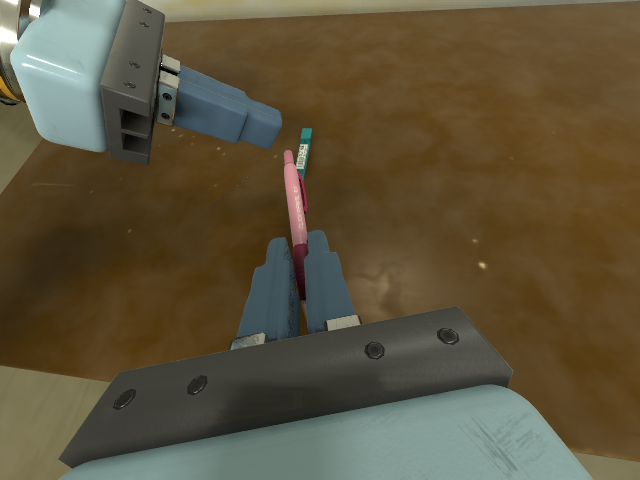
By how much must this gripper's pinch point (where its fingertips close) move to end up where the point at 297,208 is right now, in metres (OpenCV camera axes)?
(-0.004, -0.030, 0.016)

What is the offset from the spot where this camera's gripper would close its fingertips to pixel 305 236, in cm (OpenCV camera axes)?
(0.2, -1.1, 0.8)

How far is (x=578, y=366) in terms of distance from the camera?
0.190 m

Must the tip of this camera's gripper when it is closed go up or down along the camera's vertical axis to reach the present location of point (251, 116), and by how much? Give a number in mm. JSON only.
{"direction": "up", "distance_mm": 102}

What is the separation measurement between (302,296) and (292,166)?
0.331 ft

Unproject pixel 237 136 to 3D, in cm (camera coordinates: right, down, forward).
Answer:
(-6.5, -8.2, 19.1)

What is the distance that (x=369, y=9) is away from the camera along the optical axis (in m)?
0.434

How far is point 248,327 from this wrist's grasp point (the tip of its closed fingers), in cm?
7.3

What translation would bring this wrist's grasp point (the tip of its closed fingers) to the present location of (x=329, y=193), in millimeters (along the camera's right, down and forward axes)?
(23, -62, 124)

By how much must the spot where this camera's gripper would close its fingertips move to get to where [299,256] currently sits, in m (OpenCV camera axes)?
(-0.001, 0.002, -0.001)

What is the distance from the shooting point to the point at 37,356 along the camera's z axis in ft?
0.747

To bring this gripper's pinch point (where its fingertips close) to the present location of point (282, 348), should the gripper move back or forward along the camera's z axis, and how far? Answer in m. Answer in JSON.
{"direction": "back", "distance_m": 0.090}

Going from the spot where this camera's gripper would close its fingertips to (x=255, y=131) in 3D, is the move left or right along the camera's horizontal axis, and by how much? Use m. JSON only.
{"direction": "left", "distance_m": 0.040}

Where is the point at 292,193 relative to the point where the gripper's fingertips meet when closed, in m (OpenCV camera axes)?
(-0.008, -0.042, 0.021)

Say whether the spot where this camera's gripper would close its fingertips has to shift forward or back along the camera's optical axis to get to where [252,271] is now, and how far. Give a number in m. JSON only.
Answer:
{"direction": "forward", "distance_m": 0.092}

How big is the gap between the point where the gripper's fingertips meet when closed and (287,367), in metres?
0.098

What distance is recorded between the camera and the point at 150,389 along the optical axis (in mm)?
59

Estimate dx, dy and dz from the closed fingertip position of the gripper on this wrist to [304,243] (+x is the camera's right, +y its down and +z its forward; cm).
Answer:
(0.2, -0.6, 0.4)
